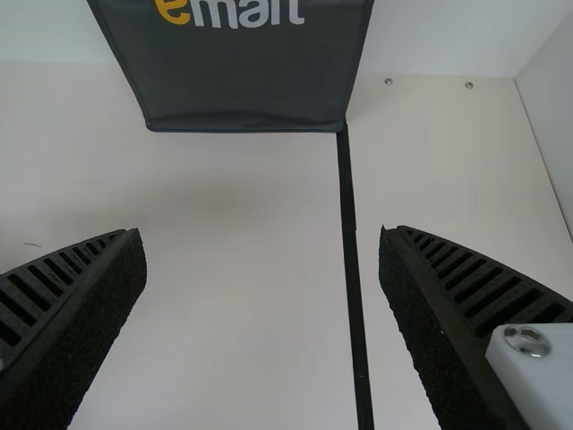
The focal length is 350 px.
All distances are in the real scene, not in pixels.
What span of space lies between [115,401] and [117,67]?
1.632 ft

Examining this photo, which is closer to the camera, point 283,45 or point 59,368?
point 59,368

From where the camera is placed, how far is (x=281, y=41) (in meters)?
0.39

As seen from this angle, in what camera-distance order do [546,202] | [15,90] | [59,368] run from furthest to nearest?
1. [15,90]
2. [546,202]
3. [59,368]

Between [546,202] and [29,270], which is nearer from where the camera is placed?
[29,270]

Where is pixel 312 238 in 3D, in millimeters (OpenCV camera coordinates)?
(34, 31, 461)

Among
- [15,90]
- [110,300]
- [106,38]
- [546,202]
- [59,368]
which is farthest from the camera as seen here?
[15,90]

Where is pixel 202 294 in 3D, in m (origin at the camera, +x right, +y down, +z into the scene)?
(-0.102, 0.096, 0.424)

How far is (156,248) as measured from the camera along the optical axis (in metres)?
0.45

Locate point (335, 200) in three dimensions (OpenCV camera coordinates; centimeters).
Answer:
(6.6, -2.0, 48.8)

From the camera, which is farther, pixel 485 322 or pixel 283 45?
pixel 283 45

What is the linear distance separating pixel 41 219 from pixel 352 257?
16.09 inches

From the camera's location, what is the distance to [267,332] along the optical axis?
16.08 inches

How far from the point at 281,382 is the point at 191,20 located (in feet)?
1.30

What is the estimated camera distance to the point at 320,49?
40.1 centimetres

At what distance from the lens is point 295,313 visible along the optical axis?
41.9 cm

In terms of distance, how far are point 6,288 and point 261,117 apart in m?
0.46

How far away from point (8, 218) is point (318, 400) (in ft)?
1.48

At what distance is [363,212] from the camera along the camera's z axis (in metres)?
0.48

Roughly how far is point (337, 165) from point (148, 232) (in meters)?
0.28

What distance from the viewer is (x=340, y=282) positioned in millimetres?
438

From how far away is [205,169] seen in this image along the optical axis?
500 mm

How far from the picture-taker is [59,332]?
7.0 centimetres
